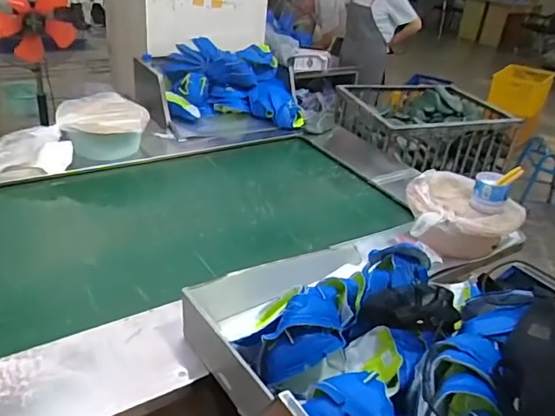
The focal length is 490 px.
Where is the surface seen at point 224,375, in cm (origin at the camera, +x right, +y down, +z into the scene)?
(-10.7, 34.0, 100.9)

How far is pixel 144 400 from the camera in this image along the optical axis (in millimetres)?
1008

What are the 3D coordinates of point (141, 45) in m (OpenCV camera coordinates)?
(-0.702, -0.839, 2.545)

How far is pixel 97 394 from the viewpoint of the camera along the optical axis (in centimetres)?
98.7

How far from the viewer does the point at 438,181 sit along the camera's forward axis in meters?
1.68

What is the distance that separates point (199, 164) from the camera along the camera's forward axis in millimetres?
2019

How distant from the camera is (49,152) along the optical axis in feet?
6.05

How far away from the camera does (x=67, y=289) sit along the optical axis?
1.28 metres

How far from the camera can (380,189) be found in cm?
201.4

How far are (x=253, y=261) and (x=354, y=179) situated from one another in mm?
757

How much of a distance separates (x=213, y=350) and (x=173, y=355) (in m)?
0.14

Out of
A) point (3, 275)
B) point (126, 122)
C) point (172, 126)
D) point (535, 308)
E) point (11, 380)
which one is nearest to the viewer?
point (535, 308)

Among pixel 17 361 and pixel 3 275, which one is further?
pixel 3 275

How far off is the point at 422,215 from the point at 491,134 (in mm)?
1323

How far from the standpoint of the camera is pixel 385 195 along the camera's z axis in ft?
6.60

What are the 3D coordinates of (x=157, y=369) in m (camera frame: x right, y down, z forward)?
(-0.260, 0.349, 1.079)

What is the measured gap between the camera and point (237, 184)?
204.0 cm

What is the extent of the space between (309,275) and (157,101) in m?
1.39

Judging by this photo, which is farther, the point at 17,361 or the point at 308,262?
the point at 308,262

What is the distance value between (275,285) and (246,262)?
277 millimetres

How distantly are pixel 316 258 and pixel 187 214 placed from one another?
533 millimetres

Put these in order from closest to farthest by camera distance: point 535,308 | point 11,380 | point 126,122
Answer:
1. point 535,308
2. point 11,380
3. point 126,122

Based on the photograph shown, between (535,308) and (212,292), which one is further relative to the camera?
(212,292)
